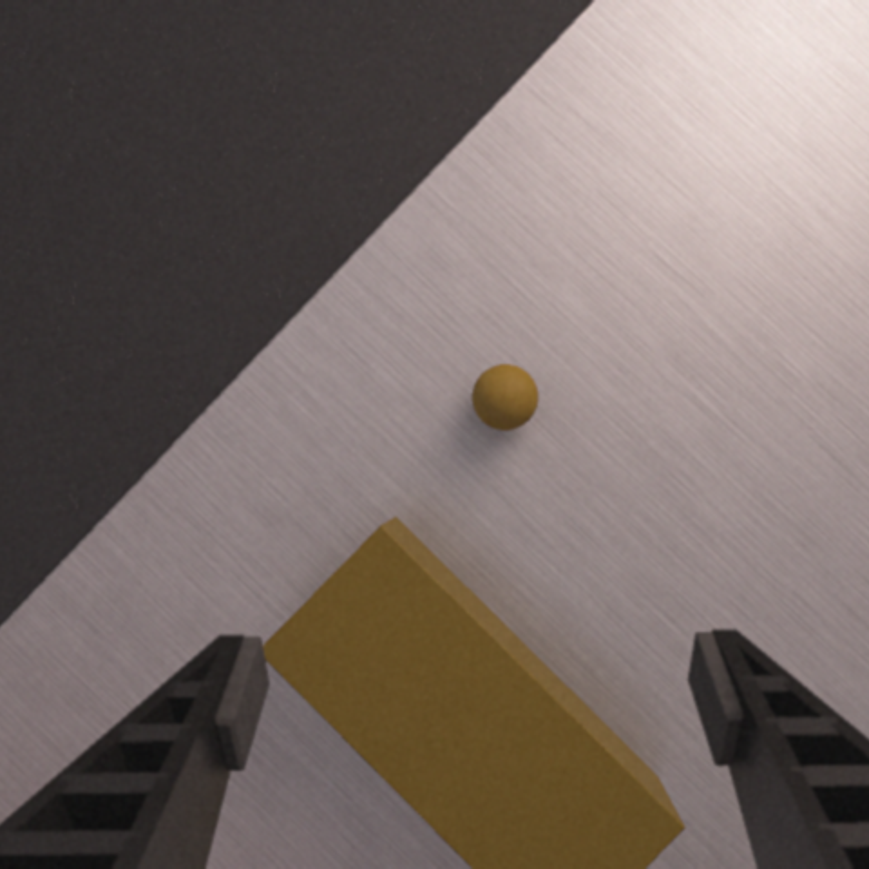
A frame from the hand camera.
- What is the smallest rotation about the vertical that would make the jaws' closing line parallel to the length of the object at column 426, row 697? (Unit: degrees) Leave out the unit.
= 45
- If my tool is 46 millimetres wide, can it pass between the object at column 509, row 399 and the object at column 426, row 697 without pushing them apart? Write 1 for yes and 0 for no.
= 1
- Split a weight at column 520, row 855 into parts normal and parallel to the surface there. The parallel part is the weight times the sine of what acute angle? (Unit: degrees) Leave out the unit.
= 0
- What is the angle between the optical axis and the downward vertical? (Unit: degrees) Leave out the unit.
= 5
